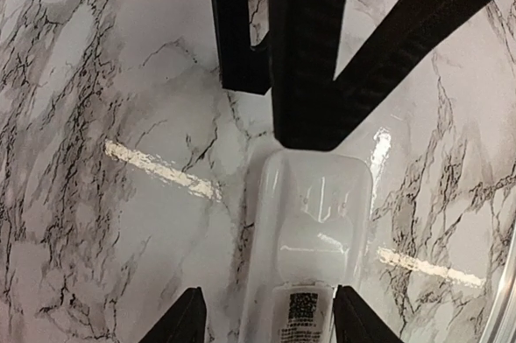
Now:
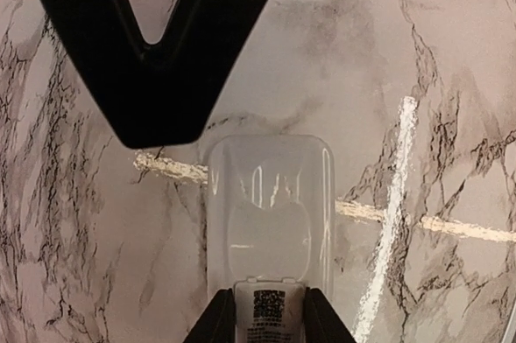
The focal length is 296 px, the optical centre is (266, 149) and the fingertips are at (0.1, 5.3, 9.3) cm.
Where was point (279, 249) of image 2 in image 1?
[325, 256]
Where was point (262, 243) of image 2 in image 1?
[311, 250]
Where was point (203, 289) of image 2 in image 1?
[232, 289]
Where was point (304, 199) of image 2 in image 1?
[351, 214]
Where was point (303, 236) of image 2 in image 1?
[346, 246]
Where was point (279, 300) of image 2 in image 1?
[311, 302]
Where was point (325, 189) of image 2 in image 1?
[366, 208]
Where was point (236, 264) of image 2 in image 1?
[285, 266]
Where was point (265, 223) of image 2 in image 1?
[318, 232]
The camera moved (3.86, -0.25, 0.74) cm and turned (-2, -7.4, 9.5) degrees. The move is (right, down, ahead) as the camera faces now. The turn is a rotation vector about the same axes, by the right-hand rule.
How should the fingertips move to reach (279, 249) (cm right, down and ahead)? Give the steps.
Same point in image 1: (325, 256)
Lens distortion: small
Corrected for the turn = (325, 256) rotated by (2, 7.4, -9.5) degrees = (382, 234)
Disparity in x = 382 − 279 = 103 px
Pixels from centre = 382 − 266 = 116 px
Depth = (focal length × move right − pixels from centre × move ahead) / disparity = (296 × 3.86 − 116 × 0.74) / 103 = (1142.56 − 85.84) / 103 = 1056.72 / 103 = 10.3 cm
Right of the camera ≈ 0.5 cm
Down from the camera ≈ 3.6 cm
From the fingertips = (right, down, depth) − fingertips = (0.5, 3.6, 10.3) − (0.1, 5.3, 9.3) = (0.4, -1.7, 1.0) cm
If I closed now, would that point be between the fingertips? no
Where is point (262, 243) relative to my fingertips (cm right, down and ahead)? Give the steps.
Same point in image 1: (311, 250)
Lens distortion: small
Corrected for the turn = (311, 250) rotated by (2, 7.4, -9.5) degrees = (366, 230)
Disparity in x = 366 − 262 = 104 px
Pixels from centre = 366 − 266 = 100 px
Depth = (focal length × move right − pixels from centre × move ahead) / disparity = (296 × 3.86 − 100 × 0.74) / 104 = (1142.56 − 74) / 104 = 1068.56 / 104 = 10.3 cm
Right of the camera = (x − centre x) × depth / focal length = (262 − 266) × 10.3 / 296 = -0.1 cm
Down from the camera = (y − centre y) × depth / focal length = (243 − 149) × 10.3 / 296 = 3.3 cm
From the fingertips = (right, down, depth) − fingertips = (-0.1, 3.3, 10.3) − (0.1, 5.3, 9.3) = (-0.2, -2.0, 1.0) cm
If I closed now, would that point be between the fingertips? no
